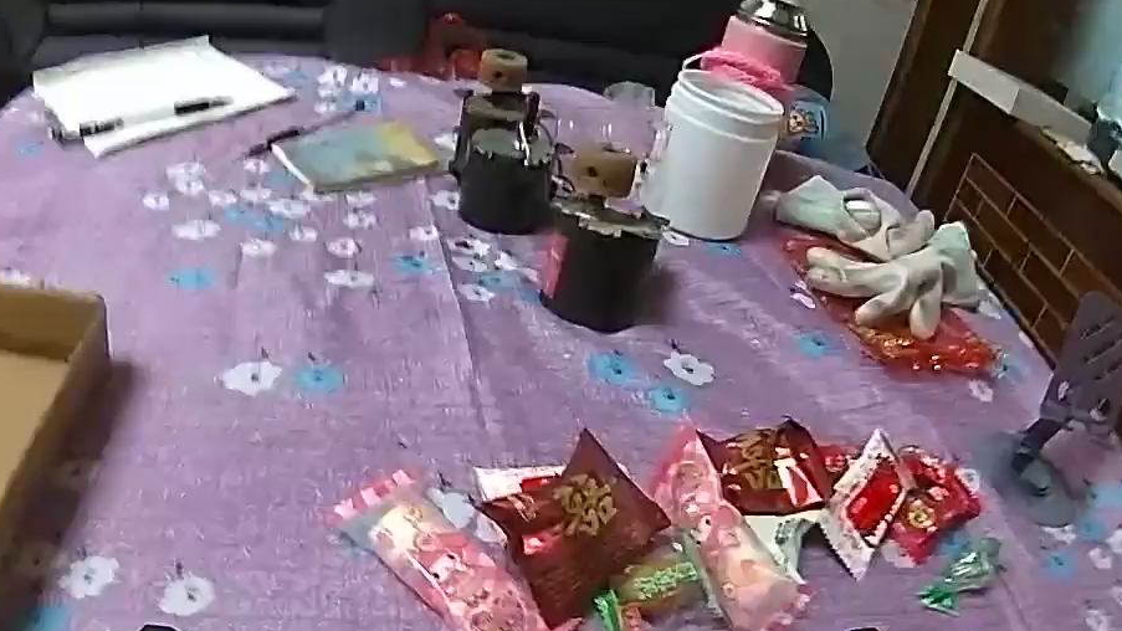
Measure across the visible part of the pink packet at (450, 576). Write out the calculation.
Real size ~ 2.8 cm
Edge pixels: (426, 603), (480, 545)
Size in pixels = sqrt((480 - 426)**2 + (603 - 545)**2) = 79 px
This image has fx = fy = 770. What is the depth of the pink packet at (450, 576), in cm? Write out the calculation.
Depth = focal length * real size / size in pixels = 770 * 2.8 / 79 = 27.3 cm
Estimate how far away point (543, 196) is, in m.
0.480
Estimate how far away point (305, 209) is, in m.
0.465
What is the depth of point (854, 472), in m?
0.331
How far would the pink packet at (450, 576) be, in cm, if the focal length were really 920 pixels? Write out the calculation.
Depth = focal length * real size / size in pixels = 920 * 2.8 / 79 = 32.6 cm
